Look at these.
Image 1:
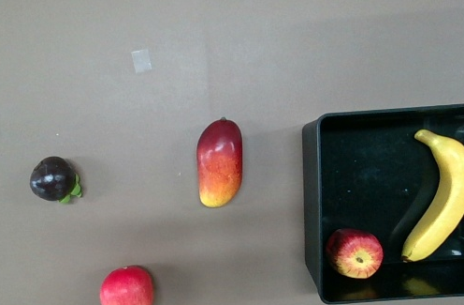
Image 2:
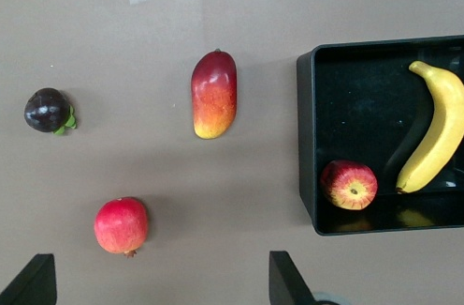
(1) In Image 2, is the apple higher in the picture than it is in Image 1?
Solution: yes
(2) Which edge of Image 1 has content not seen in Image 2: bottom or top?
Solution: top
